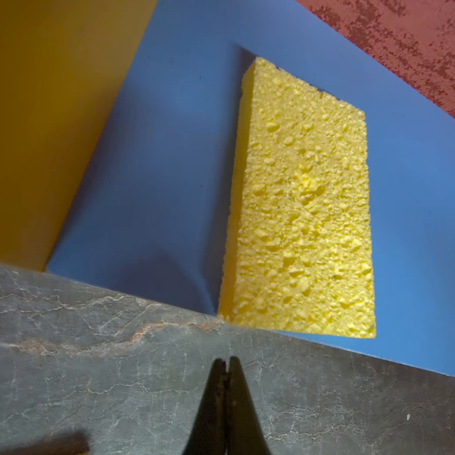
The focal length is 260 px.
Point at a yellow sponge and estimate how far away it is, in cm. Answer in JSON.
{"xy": [298, 264], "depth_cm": 11.2}
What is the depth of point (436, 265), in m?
0.17
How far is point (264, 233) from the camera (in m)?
0.11
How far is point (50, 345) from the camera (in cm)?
20.3
